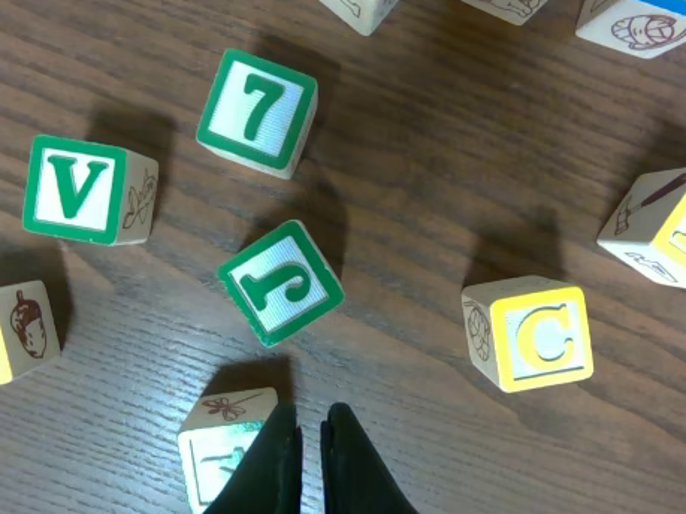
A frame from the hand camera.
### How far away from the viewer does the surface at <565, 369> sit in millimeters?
About 156 mm.

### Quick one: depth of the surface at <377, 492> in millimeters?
About 61 mm.

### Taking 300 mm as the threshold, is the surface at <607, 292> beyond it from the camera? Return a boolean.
False

